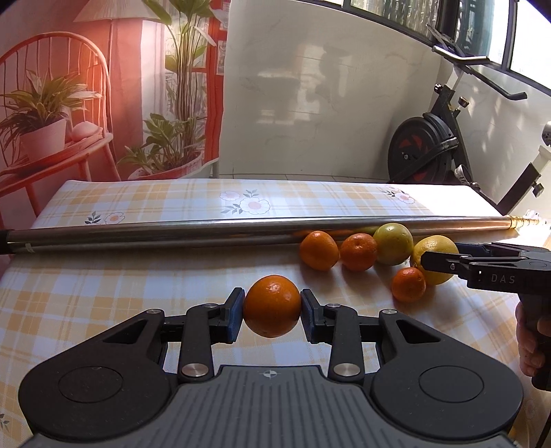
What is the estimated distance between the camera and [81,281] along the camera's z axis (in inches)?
7.84

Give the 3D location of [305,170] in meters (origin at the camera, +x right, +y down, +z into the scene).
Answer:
(0.199, -0.367, 1.474)

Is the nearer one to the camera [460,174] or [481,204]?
[481,204]

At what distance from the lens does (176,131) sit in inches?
33.01

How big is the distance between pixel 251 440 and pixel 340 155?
1.552 meters

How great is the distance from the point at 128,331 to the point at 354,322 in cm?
8.3

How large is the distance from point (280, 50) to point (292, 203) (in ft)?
3.479

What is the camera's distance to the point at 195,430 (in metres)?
0.039

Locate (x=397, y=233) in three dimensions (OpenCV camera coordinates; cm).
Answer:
(13.4, -0.1, 25.0)

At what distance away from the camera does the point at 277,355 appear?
18.1cm

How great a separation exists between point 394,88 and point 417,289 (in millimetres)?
1444

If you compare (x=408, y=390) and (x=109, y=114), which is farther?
(x=109, y=114)

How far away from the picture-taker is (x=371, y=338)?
92 millimetres

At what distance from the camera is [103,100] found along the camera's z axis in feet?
1.776

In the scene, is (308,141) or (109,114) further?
(308,141)

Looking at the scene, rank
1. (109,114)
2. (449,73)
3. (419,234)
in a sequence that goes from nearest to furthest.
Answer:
(419,234) → (109,114) → (449,73)

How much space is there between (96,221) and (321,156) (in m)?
1.339

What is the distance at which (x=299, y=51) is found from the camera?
3.368ft

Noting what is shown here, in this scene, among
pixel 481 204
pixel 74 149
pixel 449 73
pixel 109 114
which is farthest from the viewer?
pixel 449 73

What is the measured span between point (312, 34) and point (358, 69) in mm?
316

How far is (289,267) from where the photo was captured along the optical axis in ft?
0.833

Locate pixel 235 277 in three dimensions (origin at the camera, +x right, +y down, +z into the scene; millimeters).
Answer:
(-33, 41, 236)

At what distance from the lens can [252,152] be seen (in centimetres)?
133.3
